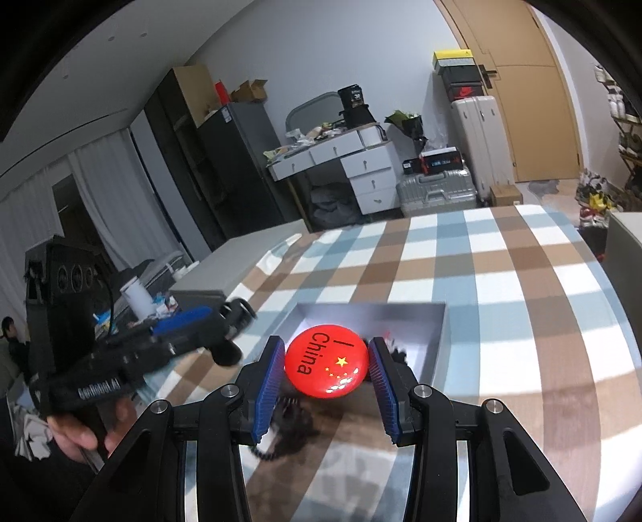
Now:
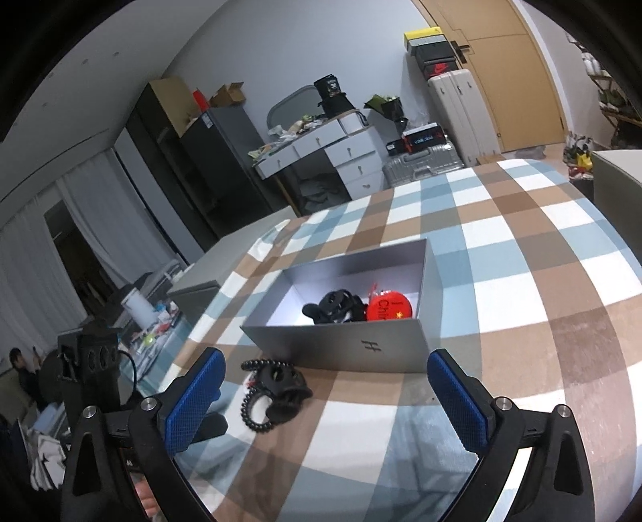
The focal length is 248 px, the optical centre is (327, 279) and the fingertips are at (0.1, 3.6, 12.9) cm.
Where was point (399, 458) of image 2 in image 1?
[395, 496]
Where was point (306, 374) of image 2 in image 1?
[313, 412]
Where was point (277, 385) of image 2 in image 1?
[285, 421]
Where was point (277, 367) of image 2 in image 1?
[288, 405]
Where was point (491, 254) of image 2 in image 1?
[500, 314]
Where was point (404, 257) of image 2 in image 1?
[420, 314]
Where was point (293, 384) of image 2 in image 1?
[301, 421]
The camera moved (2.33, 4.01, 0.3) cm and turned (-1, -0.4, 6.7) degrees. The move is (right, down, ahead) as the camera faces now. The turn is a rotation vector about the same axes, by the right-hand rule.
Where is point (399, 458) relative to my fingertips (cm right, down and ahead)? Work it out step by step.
Match in image 1: (395, 496)
Lens distortion: too large to triangulate
Estimated depth ≈ 12.9 cm
Right of the camera ≈ 4.8 cm
Down from the camera ≈ 12.0 cm
Offset = (right, down, depth) - fingertips = (4.8, 12.0, 12.9) - (0.1, 3.6, 12.9) = (4.7, 8.4, 0.0) cm
Is that point where the fingertips would close? no
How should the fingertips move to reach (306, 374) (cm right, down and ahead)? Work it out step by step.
Match in image 1: (313, 412)
Lens distortion: too large to triangulate
Estimated depth ≈ 23.5 cm
Right of the camera ≈ -2.1 cm
Down from the camera ≈ 9.5 cm
Offset = (right, down, depth) - fingertips = (-2.1, 9.5, 23.5) - (0.1, 3.6, 12.9) = (-2.2, 5.9, 10.6) cm
Is that point where the fingertips would close? no
